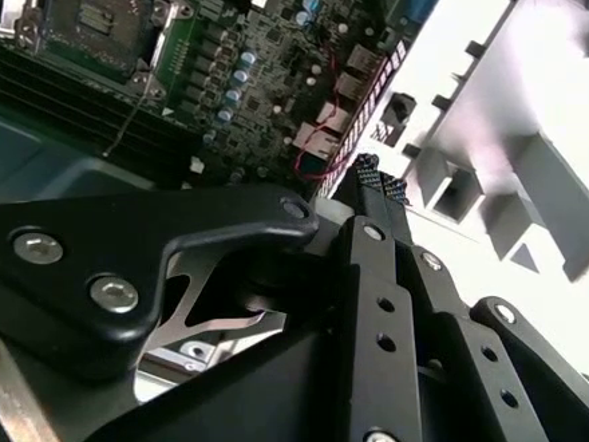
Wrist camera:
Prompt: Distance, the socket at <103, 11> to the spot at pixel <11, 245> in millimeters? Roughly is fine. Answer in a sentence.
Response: Measured point to point, the socket at <103, 11> and the spot at pixel <11, 245> are 290 mm apart.

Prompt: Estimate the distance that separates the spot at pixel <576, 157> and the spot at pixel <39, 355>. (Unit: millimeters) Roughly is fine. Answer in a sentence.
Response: distance from the spot at pixel <576, 157> to the spot at pixel <39, 355> is roughly 374 mm

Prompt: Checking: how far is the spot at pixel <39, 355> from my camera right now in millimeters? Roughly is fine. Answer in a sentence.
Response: The spot at pixel <39, 355> sits 72 mm from the camera.

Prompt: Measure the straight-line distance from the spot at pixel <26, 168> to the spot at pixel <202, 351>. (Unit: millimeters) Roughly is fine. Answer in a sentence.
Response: Measured point to point, the spot at pixel <26, 168> and the spot at pixel <202, 351> are 176 mm apart.

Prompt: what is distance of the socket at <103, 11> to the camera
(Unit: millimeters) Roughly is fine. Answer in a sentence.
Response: The socket at <103, 11> is at a depth of 325 mm.

